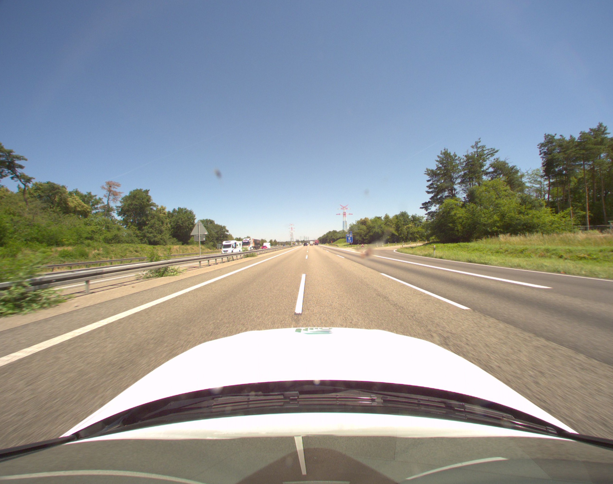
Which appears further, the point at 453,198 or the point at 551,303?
the point at 453,198

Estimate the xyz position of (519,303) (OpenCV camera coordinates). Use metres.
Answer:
(4.89, 1.45, 5.38)

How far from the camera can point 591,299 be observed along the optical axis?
5706 millimetres

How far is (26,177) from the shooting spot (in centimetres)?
4172

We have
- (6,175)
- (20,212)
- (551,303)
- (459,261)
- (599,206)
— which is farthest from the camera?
(6,175)

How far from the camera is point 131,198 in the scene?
2684 inches

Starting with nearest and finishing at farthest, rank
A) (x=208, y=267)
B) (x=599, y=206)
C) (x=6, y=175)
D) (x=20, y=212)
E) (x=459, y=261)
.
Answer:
1. (x=208, y=267)
2. (x=459, y=261)
3. (x=20, y=212)
4. (x=599, y=206)
5. (x=6, y=175)

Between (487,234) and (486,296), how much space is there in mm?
36073

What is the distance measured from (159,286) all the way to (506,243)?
95.7 feet

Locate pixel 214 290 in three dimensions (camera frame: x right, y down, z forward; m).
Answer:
(-3.14, 1.60, 7.50)

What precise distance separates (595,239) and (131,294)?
1115 inches

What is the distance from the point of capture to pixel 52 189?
5733 centimetres

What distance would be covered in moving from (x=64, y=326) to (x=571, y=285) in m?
13.3

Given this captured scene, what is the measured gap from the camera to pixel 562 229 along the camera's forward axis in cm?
3027

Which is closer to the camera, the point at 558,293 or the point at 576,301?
the point at 576,301

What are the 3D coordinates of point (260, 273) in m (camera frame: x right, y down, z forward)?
(-2.55, 1.64, 11.49)

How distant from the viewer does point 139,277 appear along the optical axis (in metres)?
11.0

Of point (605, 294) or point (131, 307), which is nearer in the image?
point (131, 307)

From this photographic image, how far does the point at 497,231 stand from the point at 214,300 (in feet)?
128

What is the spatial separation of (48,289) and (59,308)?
1.07 meters

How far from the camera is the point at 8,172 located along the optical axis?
42.8 meters

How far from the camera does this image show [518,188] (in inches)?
1340

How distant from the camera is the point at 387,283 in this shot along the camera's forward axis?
8.40m
